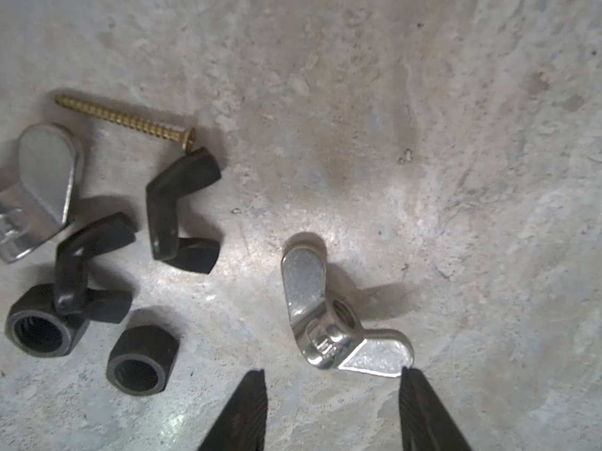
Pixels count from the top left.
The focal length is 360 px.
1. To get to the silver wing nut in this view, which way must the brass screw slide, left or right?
right
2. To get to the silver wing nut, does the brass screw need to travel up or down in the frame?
down
